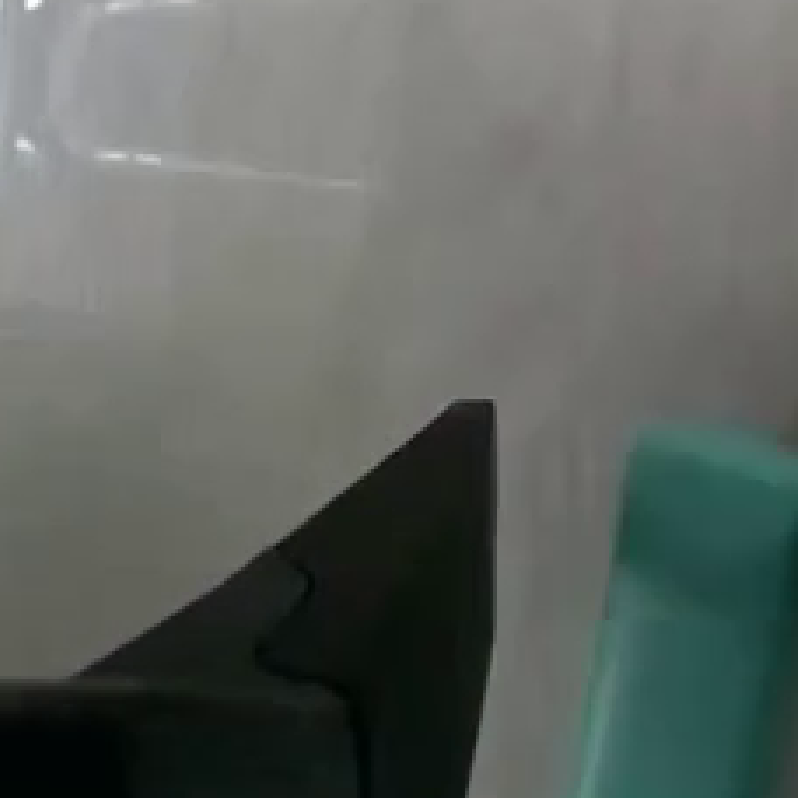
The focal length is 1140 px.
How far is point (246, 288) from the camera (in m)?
0.118
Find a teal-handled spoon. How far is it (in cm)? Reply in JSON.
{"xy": [691, 642], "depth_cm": 9.1}
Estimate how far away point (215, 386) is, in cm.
12.0
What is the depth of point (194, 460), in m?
0.122
